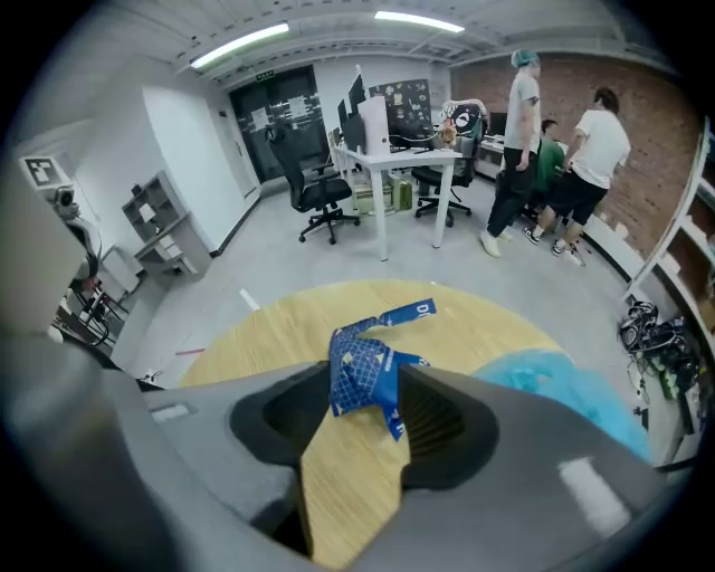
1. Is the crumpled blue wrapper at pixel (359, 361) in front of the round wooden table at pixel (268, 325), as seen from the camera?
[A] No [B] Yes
B
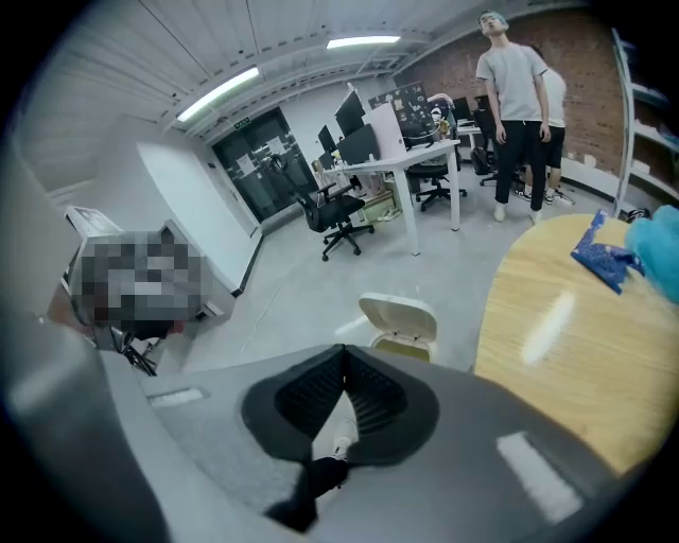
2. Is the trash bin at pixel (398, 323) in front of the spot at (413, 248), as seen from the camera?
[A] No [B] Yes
B
